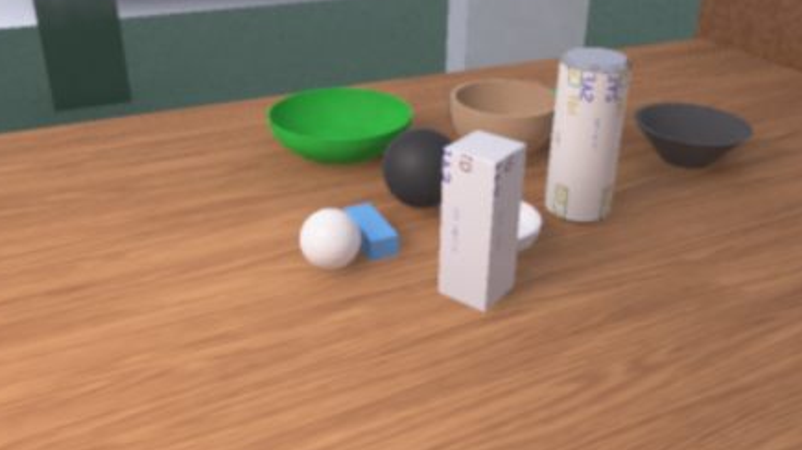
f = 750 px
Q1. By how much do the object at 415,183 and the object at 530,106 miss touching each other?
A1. 5.8 cm

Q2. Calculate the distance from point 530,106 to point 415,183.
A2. 21.9 cm

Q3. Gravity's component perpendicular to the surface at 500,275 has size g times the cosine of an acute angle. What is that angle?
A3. 90 degrees

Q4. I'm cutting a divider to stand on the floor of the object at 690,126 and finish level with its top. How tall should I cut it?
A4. 3.3 cm

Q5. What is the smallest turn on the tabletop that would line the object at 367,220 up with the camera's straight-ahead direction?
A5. 25 degrees

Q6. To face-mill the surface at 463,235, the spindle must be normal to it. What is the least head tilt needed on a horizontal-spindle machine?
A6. 0 degrees

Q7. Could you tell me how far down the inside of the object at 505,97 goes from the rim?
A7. 5.1 cm

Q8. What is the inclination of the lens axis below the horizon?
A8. 30 degrees

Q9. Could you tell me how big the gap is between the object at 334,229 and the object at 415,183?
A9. 6.2 cm

